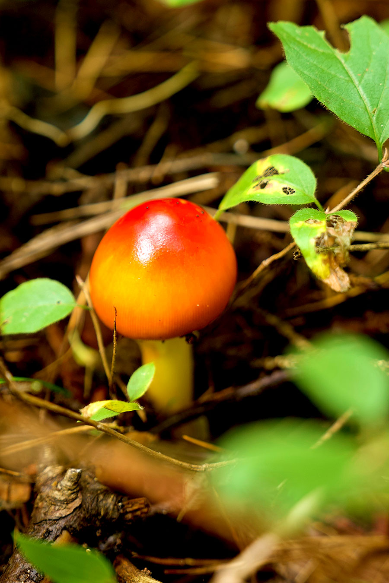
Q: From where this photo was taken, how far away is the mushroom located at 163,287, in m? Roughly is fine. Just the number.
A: 0.17
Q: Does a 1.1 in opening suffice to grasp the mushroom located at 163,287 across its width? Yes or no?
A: No
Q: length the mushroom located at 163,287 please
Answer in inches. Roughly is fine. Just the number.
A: 3
